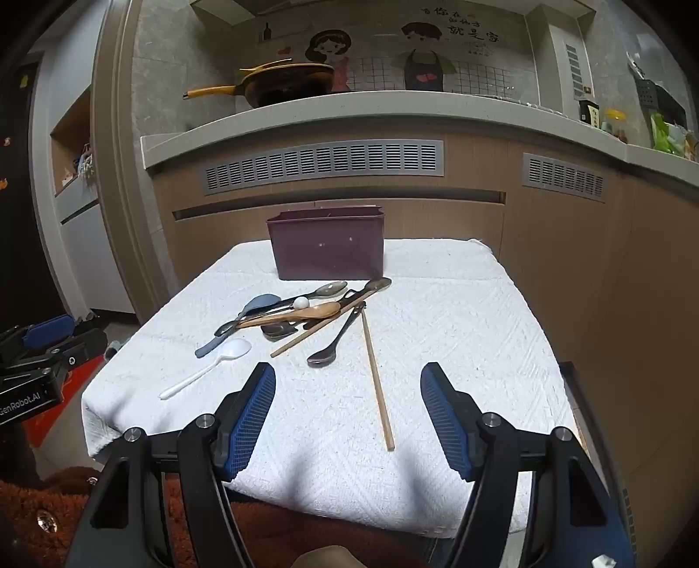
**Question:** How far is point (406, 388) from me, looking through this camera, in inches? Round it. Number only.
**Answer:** 9

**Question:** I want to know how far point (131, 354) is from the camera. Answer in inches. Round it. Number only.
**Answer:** 11

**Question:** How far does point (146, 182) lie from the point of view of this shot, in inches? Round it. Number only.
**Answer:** 22

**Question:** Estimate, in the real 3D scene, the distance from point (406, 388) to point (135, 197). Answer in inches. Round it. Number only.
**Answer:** 31

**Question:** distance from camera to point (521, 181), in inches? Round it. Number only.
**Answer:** 18

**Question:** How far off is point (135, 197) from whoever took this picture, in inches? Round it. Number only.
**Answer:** 21

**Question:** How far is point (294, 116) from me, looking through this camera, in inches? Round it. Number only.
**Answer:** 18

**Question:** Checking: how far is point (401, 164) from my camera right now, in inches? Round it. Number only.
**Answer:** 20

